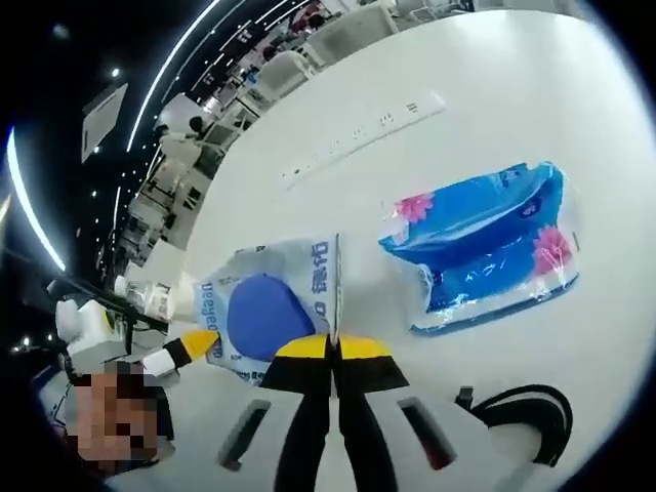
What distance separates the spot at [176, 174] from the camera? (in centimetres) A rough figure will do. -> I'd say 398 centimetres.
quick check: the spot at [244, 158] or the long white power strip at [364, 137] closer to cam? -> I'd say the long white power strip at [364, 137].
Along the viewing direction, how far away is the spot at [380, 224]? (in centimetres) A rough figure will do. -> Close to 19 centimetres.
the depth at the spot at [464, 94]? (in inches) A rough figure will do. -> I'd say 8 inches.
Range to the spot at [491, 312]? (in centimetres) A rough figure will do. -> Around 10 centimetres.
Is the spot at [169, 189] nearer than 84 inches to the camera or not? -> No
